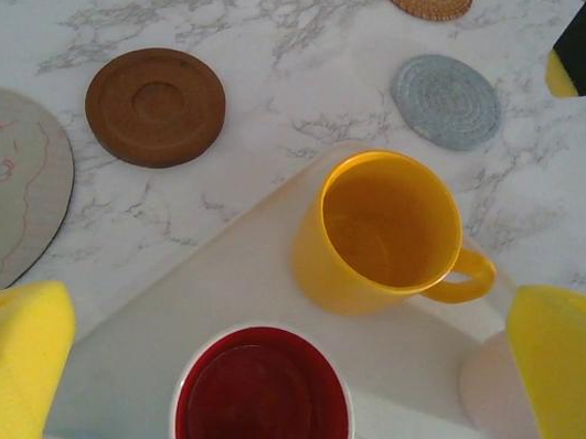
Printed on a clear overhead transparency and flipped over, which side of the yellow cup at (385, 228) would the red-inside cup at (262, 388) show up on, left or right?
Right.
If a divider were set up midway between the red-inside cup at (262, 388) and the yellow cup at (385, 228), which compartment would the yellow cup at (385, 228) end up in, from the camera's view: left or right?
Right.
In OpenGL-style texture coordinates with v = 0 at the bottom of the image, which has the smaller v, the yellow cup at (385, 228) or the red-inside cup at (262, 388)?
The red-inside cup.
If you read the photo like a line of English text, does the brown wooden coaster at (156, 105) come before or after the middle?
Before.
